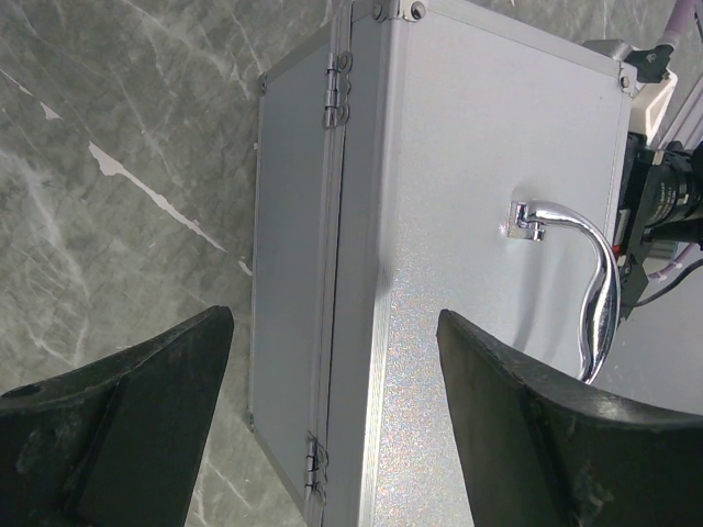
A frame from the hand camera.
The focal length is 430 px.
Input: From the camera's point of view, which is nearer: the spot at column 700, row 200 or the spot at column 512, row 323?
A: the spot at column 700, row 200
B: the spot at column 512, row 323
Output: B
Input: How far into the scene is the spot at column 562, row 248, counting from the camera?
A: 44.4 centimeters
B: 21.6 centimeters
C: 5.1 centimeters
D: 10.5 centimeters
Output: B
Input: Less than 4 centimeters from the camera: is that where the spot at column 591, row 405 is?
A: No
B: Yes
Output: A
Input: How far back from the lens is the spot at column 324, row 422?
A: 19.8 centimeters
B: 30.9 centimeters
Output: A
